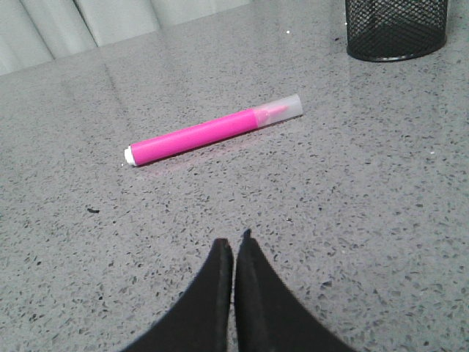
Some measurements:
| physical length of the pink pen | 132 millimetres |
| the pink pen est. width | 16 millimetres |
